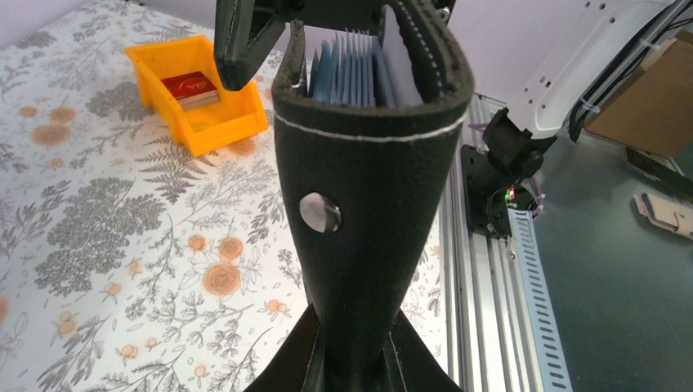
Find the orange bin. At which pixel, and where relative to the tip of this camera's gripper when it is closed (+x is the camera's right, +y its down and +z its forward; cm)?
(216,135), offset (-18.0, -11.6, 38.5)

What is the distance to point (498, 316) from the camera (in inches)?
17.88

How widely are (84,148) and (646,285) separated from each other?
0.849 metres

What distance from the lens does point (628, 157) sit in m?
0.784

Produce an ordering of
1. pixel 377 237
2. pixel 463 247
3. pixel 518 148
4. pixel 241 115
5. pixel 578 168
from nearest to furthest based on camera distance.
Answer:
pixel 377 237, pixel 518 148, pixel 463 247, pixel 241 115, pixel 578 168

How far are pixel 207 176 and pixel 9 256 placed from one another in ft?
0.702

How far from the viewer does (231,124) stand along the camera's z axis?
49.1cm

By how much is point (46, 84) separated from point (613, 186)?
1.008 metres

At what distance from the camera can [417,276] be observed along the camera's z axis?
467 millimetres

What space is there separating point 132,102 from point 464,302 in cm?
55.5

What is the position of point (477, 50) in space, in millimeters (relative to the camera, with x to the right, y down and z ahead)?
(274, -306, 743)

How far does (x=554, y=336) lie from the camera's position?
45.3 cm

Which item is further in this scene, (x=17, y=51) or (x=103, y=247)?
(x=17, y=51)

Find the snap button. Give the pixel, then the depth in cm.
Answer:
(320,212), 5.2 cm

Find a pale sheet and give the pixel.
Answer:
(396, 49)

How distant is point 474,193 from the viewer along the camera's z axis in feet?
1.892

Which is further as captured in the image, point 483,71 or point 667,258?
point 483,71

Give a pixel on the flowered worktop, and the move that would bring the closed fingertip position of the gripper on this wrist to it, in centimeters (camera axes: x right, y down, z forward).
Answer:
(98,229), offset (-28.2, 0.4, 29.8)

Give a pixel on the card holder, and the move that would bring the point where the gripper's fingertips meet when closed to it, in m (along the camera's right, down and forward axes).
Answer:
[368,204], offset (0.001, -0.033, -0.047)

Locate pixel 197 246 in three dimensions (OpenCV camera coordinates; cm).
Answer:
(-17.6, 6.0, 41.1)

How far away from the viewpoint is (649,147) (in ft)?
2.721

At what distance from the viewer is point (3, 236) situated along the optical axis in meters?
0.363
